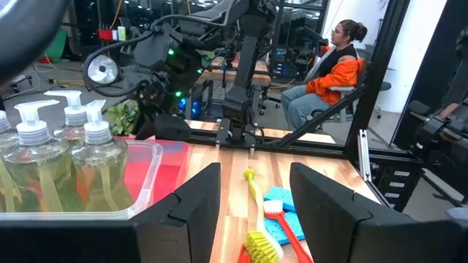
Q1. If depth keying removed only the more distant of the bottle located at (99, 156) and the blue sponge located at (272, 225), would the blue sponge stay in the picture?
A1. no

Q2. If a robot asked for the item further left, in the camera's view, chose wrongly, which did it take, the blue sponge or the bottle located at (99, 156)?
A2. the blue sponge

Q3. If the photo is cropped starting at the upper edge, would the blue sponge be removed before the bottle located at (99, 156)?
A3. no

Q4. Splitting the image down the middle, would the left piece hold more or less of the bottle located at (99, 156) than the right piece?
A4. more

